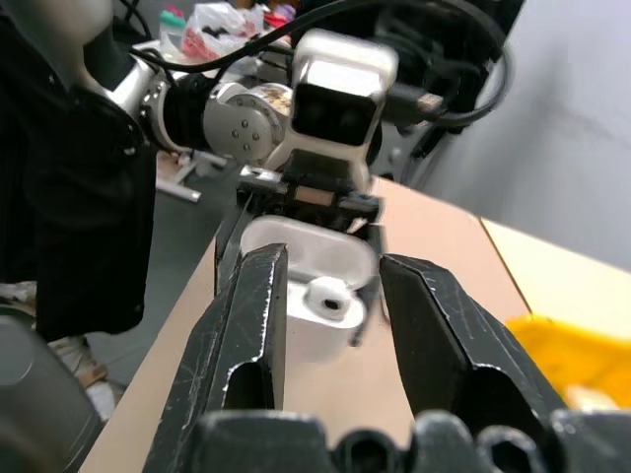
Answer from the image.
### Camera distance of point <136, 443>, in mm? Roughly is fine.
217

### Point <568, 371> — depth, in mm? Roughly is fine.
335

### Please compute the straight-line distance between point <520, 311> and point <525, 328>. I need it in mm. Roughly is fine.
180

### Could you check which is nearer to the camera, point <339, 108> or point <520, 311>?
point <339, 108>

